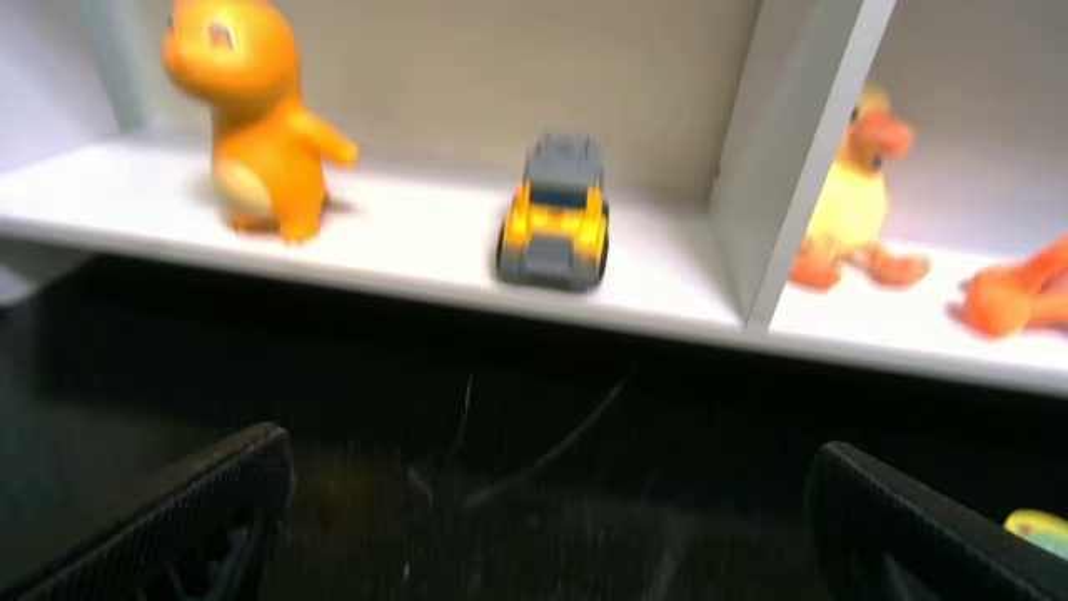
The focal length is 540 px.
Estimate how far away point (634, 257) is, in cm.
35.6
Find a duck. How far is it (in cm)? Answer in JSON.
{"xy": [840, 242], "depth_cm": 34.1}
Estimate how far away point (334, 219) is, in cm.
37.4
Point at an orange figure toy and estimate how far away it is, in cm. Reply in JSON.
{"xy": [231, 60], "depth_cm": 26.8}
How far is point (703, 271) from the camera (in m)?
0.348
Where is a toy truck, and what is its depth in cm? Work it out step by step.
Location: (554, 232)
Edges: (513, 204), (608, 217)
Span in the image = sqrt((608 - 513)**2 + (217 - 204)**2) = 96 px
Physical span ~ 5.4 cm
Depth = focal length * physical span / span in the image = 540 * 5.4 / 96 = 30.4 cm
